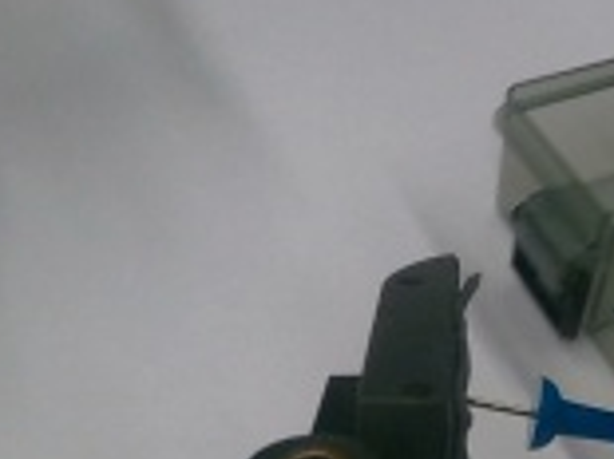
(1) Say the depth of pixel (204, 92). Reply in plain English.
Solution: Close to 28.7 centimeters.
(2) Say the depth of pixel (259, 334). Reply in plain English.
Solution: Close to 21.9 centimeters.
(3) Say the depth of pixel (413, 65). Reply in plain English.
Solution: Close to 29.1 centimeters.
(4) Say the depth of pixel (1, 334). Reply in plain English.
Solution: Close to 22.6 centimeters.
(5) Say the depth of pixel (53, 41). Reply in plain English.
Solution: Close to 31.0 centimeters.
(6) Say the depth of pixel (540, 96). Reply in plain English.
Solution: Close to 21.3 centimeters.
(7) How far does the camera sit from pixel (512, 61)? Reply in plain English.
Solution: Estimated at 29.1 centimeters.
